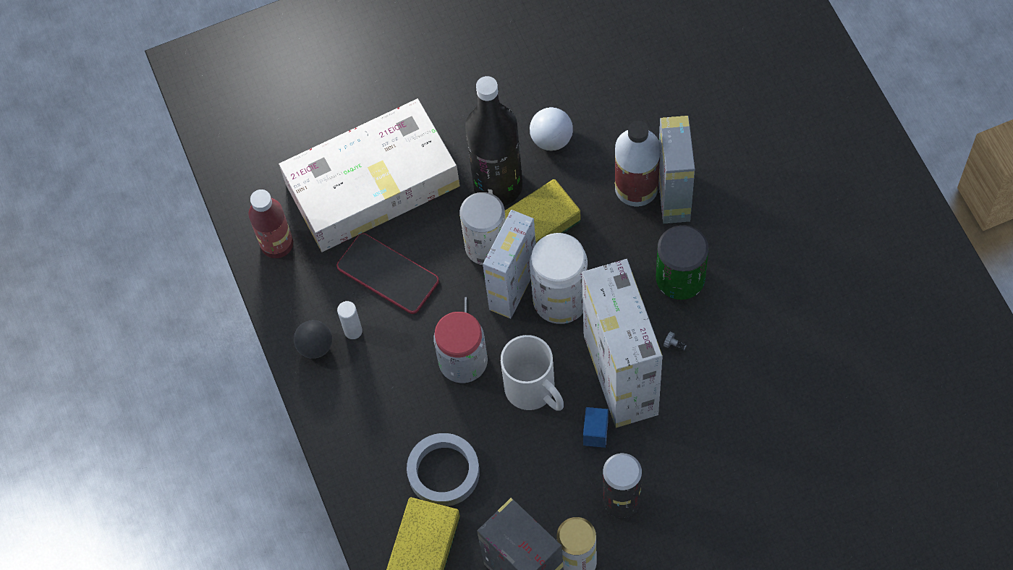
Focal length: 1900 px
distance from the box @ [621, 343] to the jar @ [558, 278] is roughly 0.18 metres
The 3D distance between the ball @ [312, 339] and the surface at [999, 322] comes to 1.01 metres.
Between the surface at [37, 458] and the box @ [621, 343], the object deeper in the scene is the surface at [37, 458].
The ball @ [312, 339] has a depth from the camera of 2.78 metres.
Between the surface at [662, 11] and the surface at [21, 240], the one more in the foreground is the surface at [662, 11].
